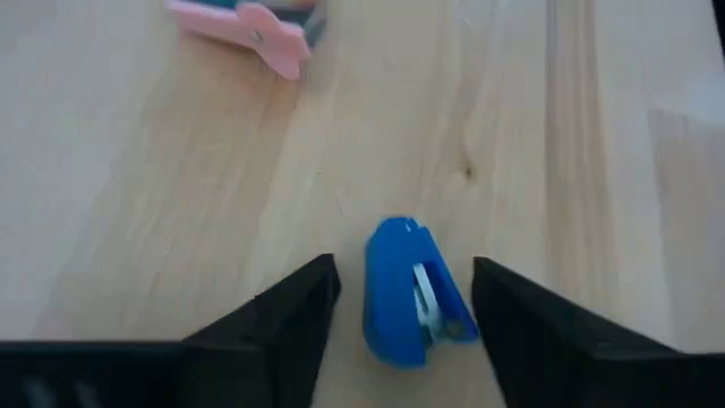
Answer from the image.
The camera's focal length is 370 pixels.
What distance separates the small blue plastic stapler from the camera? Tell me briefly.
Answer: The small blue plastic stapler sits 9.0 cm from the camera.
